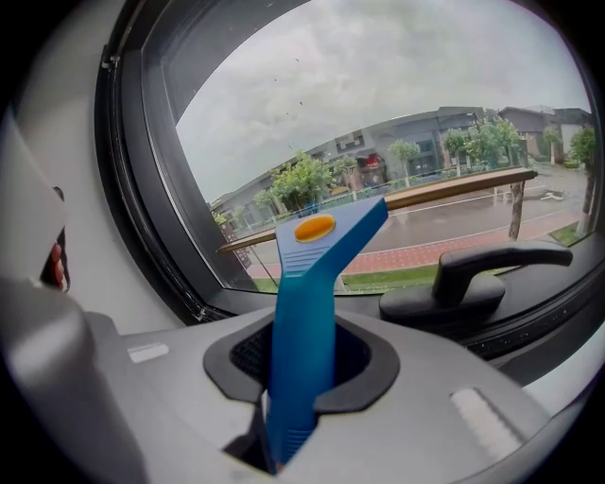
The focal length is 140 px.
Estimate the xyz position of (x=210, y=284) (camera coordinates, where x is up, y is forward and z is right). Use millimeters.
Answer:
(-101, 278, -214)

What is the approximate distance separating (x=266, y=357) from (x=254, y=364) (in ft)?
0.04

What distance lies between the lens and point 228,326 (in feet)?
0.22

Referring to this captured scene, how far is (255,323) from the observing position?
74mm

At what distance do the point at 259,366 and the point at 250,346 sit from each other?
0.02 metres

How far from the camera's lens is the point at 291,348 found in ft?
0.23

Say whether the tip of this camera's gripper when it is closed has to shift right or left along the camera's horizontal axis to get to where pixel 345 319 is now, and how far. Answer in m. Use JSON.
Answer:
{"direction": "right", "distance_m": 0.032}

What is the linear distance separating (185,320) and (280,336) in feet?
1.09

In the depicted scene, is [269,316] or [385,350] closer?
[385,350]

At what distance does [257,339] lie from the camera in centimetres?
7.1

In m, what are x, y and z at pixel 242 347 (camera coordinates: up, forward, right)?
(-0.057, 0.061, -0.033)

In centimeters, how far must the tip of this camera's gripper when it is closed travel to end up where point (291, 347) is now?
3.7

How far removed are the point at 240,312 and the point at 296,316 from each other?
0.602 ft

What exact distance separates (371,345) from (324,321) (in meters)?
0.03

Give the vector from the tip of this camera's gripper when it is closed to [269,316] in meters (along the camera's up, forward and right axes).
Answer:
(0.003, -0.022, -0.016)

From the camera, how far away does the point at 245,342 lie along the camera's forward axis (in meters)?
0.06

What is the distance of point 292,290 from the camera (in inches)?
3.07

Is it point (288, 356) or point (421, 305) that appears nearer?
point (288, 356)

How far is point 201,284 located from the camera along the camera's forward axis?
260 millimetres

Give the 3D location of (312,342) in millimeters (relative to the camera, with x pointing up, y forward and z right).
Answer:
(-59, 72, 4)

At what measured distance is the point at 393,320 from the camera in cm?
10.5

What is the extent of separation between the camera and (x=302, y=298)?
0.08 meters
